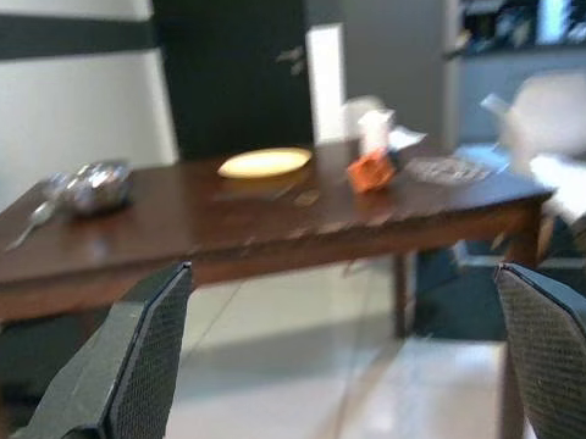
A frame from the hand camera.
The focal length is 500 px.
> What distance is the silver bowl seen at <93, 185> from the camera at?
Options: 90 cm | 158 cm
90 cm
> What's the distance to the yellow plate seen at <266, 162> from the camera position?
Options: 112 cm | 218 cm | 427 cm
112 cm
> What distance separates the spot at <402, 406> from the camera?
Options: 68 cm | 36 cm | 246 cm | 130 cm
130 cm
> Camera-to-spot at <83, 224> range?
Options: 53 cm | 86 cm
86 cm
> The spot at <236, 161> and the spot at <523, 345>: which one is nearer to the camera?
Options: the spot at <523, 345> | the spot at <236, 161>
the spot at <523, 345>
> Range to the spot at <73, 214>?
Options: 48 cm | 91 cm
91 cm
